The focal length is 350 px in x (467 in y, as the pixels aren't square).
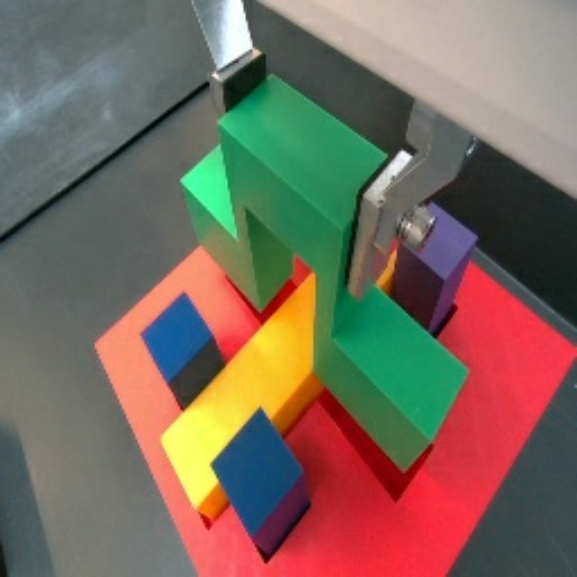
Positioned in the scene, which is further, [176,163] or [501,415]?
[176,163]

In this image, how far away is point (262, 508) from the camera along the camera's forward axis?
0.479 feet

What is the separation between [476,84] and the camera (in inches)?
2.50

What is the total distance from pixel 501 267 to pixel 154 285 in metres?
0.32

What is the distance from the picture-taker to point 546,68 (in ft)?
0.18

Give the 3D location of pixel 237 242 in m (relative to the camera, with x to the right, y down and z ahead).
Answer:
(-0.023, -0.018, 0.185)

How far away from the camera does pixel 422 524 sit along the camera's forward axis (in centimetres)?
18.5

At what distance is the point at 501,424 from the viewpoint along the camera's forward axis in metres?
0.20

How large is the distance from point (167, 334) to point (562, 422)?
27.3 cm

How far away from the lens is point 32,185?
399 millimetres

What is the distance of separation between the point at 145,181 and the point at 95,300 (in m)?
0.12

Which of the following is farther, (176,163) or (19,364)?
(176,163)

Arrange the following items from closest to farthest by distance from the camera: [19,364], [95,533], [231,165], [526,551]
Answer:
1. [231,165]
2. [526,551]
3. [95,533]
4. [19,364]

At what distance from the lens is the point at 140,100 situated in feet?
1.44

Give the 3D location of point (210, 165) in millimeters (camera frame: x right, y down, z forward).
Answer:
(-42, -54, 208)

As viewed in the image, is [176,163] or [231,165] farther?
[176,163]

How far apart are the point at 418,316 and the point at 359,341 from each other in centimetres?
7.8

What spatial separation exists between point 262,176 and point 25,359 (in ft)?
1.02

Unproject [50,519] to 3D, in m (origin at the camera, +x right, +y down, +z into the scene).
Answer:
(-0.174, 0.130, 0.262)

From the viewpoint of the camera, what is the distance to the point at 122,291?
0.34m

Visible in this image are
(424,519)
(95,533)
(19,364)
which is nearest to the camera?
(424,519)

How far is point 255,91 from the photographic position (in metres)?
0.15

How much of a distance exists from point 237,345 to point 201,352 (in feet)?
0.19
